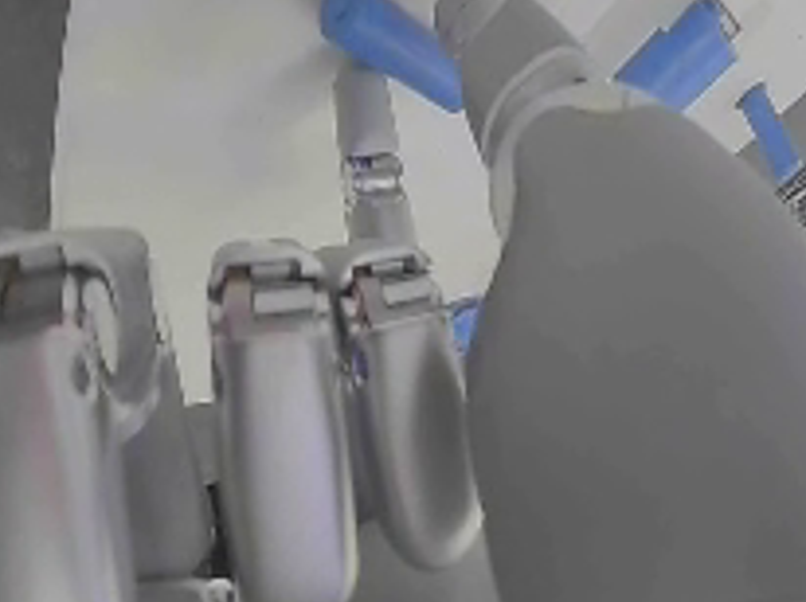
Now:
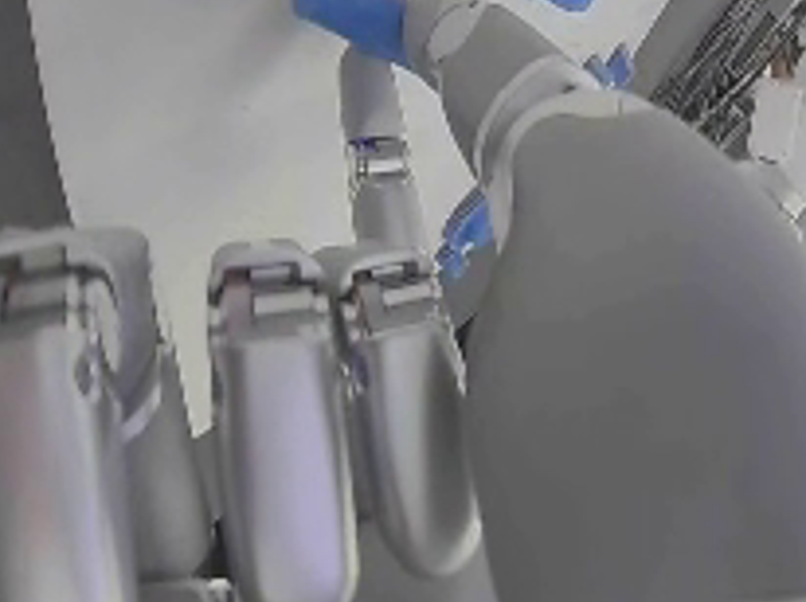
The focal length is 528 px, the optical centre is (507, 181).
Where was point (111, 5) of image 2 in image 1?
out of view
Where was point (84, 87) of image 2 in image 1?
[113, 13]
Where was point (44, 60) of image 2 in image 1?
out of view
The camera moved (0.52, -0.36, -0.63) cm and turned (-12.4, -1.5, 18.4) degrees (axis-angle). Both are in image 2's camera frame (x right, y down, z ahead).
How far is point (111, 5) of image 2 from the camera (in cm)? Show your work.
In image 1: out of view, so can't triangulate
Depth by eye ≈ 9.1 cm
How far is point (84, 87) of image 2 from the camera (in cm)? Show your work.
In image 1: (113, 13)
Lens distortion: too large to triangulate
Depth by eye ≈ 9.7 cm
